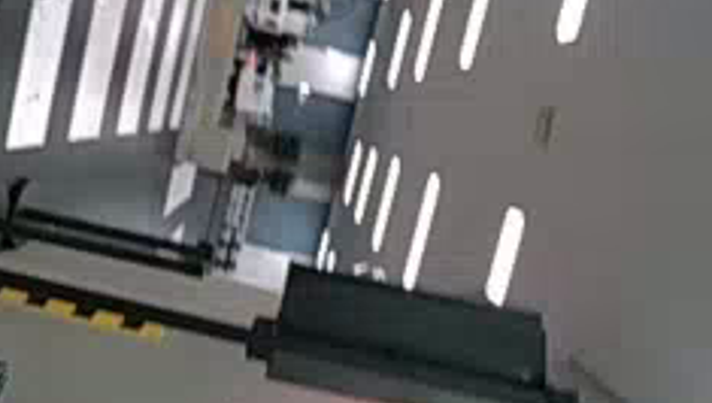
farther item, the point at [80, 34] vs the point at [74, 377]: The point at [80, 34].
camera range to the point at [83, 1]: 9.5 ft.
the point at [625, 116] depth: 11.7 ft.
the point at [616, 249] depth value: 11.0 ft.
